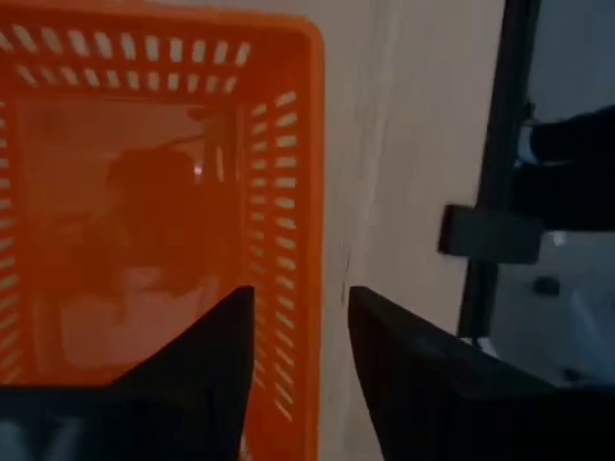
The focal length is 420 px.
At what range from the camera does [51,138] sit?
14.8 centimetres

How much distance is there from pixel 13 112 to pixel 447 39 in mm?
192

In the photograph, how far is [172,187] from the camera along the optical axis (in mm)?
165

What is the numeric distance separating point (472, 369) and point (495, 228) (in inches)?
6.88

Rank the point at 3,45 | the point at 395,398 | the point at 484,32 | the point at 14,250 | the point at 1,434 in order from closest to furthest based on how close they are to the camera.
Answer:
1. the point at 1,434
2. the point at 395,398
3. the point at 3,45
4. the point at 14,250
5. the point at 484,32

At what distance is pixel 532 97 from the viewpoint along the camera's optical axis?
23.1cm

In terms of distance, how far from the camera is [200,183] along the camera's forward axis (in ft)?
0.555

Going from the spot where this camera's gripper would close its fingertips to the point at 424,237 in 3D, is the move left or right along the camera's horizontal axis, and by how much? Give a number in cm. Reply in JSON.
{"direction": "right", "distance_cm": 5.8}

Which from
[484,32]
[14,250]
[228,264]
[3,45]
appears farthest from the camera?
[484,32]

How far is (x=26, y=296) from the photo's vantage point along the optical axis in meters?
0.149

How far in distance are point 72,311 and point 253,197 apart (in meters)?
0.086

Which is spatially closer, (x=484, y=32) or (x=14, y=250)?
(x=14, y=250)

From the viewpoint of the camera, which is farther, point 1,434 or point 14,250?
point 14,250

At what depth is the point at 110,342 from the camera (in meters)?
0.163

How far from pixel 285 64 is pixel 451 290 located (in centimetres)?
14.7

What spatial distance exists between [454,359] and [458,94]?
0.575ft

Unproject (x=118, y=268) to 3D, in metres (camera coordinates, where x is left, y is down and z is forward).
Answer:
(0.076, 0.015, 0.161)

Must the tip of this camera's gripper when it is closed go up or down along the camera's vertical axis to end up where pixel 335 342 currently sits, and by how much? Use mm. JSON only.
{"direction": "down", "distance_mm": 34}

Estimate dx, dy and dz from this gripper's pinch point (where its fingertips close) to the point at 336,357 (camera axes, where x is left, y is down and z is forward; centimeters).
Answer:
(-1.4, 4.2, 9.3)

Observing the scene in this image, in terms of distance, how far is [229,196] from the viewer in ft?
0.570

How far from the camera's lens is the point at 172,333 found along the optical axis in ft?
0.563

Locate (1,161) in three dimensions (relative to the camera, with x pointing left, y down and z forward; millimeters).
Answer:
(108, -24, 137)

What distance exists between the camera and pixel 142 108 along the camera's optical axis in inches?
6.23

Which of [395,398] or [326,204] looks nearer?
[395,398]

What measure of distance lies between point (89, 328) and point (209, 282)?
5.2 cm

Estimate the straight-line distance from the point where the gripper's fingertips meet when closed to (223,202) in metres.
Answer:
0.079

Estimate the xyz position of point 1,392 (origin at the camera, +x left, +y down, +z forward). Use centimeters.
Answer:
(2.5, 1.3, 3.1)
